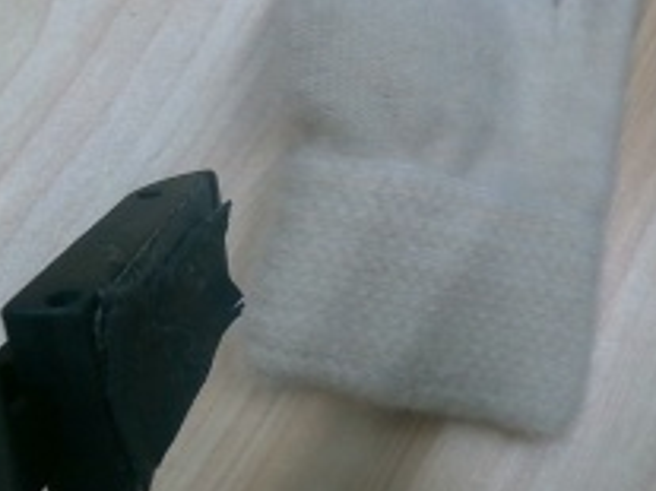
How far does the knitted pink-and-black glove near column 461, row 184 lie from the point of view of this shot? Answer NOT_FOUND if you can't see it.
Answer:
NOT_FOUND
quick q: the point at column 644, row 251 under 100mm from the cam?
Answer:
no
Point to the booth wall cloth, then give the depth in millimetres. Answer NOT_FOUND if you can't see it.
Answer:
NOT_FOUND
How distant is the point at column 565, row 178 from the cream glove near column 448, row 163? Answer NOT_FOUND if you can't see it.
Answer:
It comes to 34mm.
